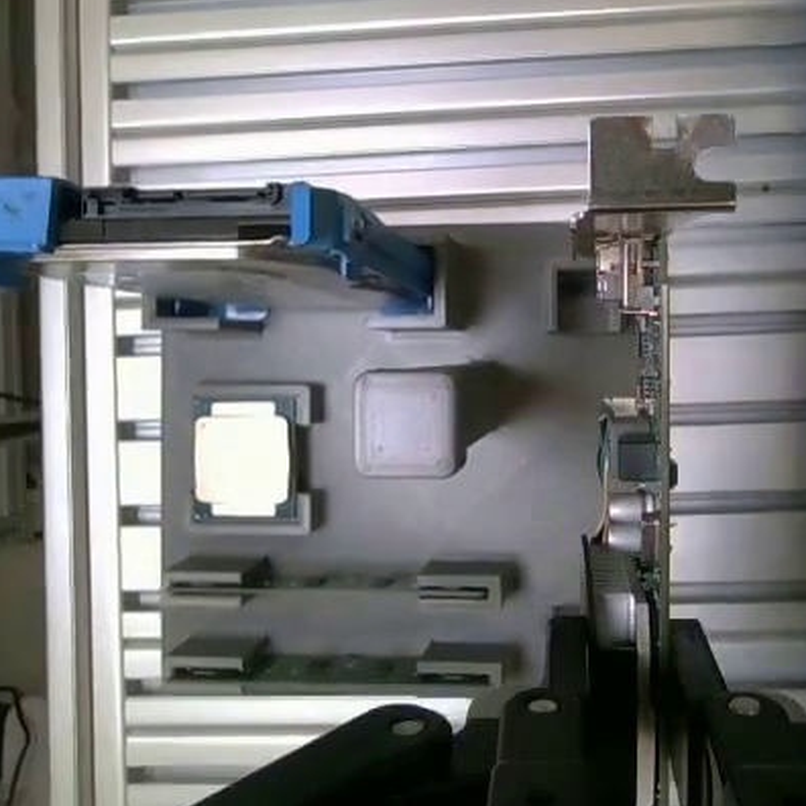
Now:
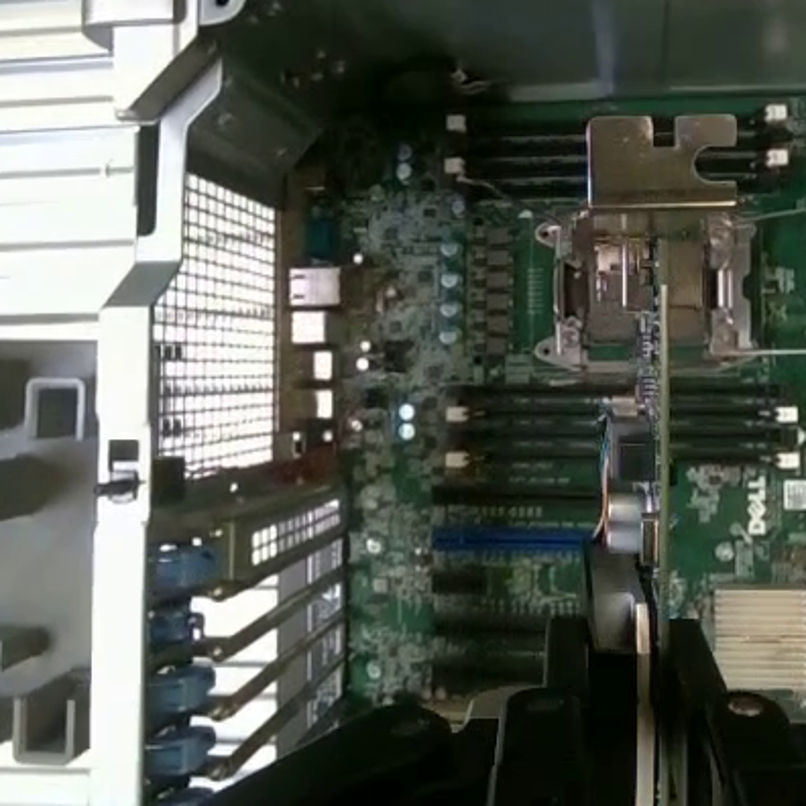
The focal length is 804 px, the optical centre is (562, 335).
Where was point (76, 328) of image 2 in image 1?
[530, 210]
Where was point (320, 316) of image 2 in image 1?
out of view
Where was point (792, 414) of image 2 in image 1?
out of view
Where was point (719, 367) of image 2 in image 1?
out of view
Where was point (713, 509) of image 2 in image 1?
out of view
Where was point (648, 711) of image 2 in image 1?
on the gripper
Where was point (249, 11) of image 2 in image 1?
out of view
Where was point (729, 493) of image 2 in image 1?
out of view
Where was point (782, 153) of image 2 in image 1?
out of view
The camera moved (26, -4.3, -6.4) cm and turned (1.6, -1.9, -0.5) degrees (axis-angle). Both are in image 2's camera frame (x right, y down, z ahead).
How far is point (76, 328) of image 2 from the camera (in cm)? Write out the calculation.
In image 1: (530, 210)
Lens distortion: small
Corrected for the turn = (530, 210) rotated by (-1.6, 1.9, 0.5) degrees = (558, 233)
Shift in x = 558 − 76 = 482 px
Pixels from centre = 558 − 562 = -4 px
Depth = (focal length × move right − pixels from centre × move ahead) / shift = (804 × 26 − (-4) × (-6.4)) / 482 = (20904 − 25.6) / 482 = 20878.4 / 482 = 43.3 cm
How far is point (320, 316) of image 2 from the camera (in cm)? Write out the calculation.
In image 1: out of view, so can't triangulate
Depth by eye ≈ 36.0 cm
